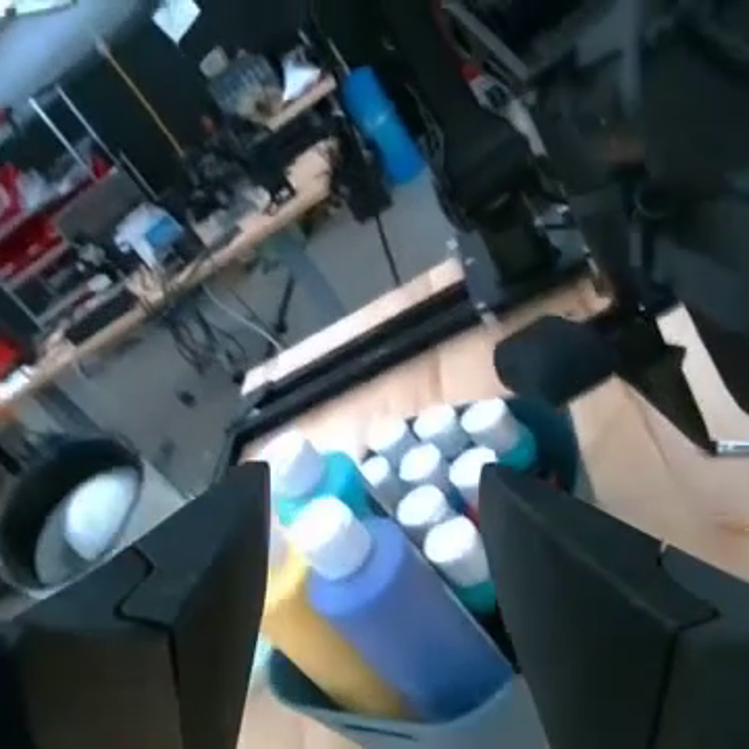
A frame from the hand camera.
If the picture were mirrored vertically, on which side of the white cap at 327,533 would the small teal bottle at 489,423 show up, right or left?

right

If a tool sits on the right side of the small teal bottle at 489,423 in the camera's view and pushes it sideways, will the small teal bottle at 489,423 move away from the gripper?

no

